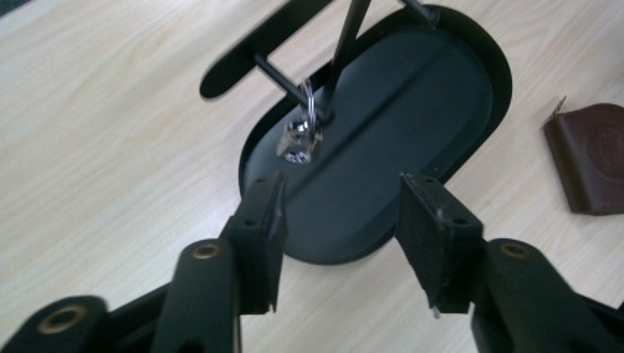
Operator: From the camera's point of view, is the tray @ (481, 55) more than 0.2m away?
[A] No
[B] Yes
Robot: B
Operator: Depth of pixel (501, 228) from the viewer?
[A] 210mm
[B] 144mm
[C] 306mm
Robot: C
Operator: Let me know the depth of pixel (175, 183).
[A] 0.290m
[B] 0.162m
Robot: A
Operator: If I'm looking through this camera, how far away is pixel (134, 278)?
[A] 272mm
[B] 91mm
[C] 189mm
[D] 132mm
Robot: A
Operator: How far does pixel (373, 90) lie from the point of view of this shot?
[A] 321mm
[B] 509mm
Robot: A
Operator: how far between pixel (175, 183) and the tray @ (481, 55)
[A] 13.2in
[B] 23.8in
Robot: A
